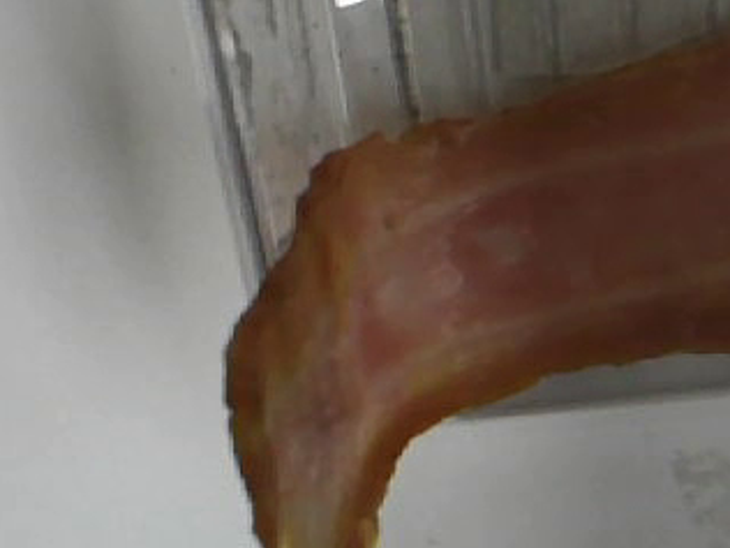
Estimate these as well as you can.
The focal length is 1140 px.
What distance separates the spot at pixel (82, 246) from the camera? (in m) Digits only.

0.179

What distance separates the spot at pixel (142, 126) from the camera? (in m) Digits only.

0.171

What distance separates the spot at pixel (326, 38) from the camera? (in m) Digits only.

0.164

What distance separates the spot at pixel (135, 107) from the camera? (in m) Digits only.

0.170

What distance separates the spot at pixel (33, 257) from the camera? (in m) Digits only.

0.181

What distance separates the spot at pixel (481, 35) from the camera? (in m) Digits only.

0.162

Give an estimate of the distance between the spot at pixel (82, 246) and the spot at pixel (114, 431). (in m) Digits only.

0.033

